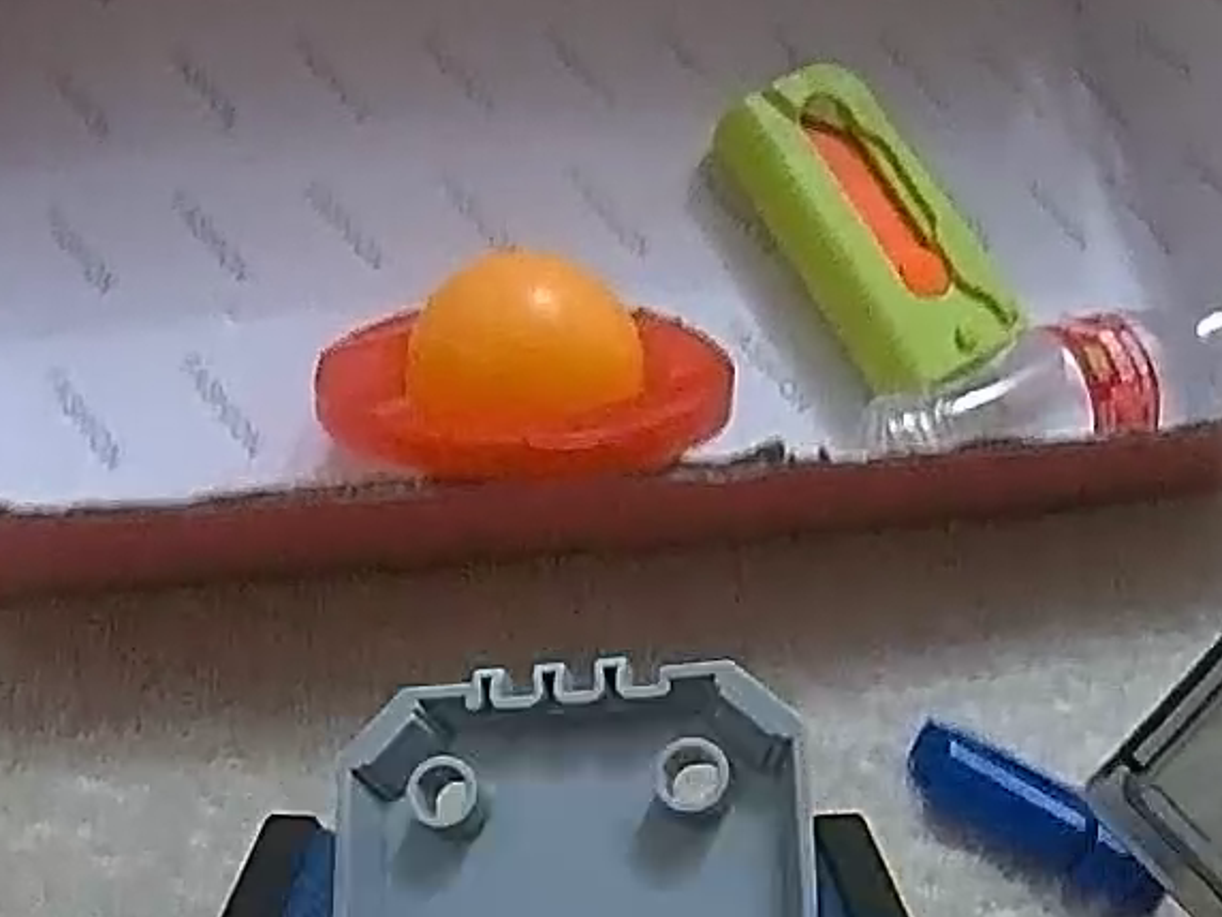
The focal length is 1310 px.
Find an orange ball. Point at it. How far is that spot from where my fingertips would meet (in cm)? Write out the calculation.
Where the fingertips would meet: pixel (554, 849), depth: about 13.1 cm
Orange ball: pixel (524, 334), depth: about 20.4 cm
Forward = object depth - fingertip depth = 20.4 - 13.1 = 7.3 cm
Right of the fingertips: about -0.5 cm
Down from the fingertips: about -6.2 cm
Straight-line distance = sqrt(forward^2 + right^2 + down^2) = sqrt(7.3^2 + (-0.5)^2 + (-6.2)^2) = 9.6 cm
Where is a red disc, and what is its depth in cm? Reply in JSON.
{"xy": [370, 411], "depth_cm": 20.4}
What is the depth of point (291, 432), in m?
0.241
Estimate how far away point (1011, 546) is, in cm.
25.2
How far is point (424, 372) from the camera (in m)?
0.207
